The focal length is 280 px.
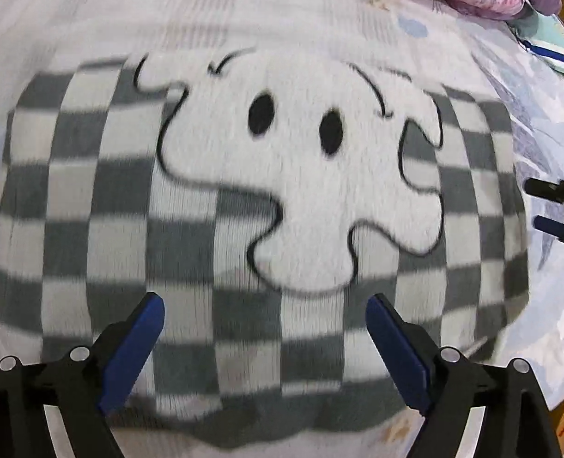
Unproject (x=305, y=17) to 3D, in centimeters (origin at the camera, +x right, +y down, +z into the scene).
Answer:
(3.4, -26.9, 28.9)

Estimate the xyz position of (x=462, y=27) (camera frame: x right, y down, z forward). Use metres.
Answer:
(0.364, -0.390, 0.365)

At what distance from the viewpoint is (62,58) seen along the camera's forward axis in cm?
21.6

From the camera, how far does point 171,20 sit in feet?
0.83

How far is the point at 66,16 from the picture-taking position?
0.761 ft

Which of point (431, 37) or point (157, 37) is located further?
point (431, 37)

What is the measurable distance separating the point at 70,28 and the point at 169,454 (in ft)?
1.71

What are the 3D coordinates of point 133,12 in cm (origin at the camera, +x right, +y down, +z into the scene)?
(-18.5, -27.7, 24.5)

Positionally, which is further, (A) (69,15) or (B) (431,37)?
(B) (431,37)

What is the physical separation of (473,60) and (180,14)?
482mm

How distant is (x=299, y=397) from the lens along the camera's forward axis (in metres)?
0.22

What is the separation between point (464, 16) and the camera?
0.37m

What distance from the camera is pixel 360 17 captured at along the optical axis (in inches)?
12.39

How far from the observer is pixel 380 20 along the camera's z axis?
0.32 meters

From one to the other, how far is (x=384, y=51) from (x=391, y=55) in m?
0.01

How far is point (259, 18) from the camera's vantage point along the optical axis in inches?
10.85

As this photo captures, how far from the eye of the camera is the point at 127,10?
245 mm

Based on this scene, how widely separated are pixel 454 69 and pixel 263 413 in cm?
52.1

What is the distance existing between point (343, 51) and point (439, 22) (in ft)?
0.90

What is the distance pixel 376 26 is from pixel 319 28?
0.334 ft
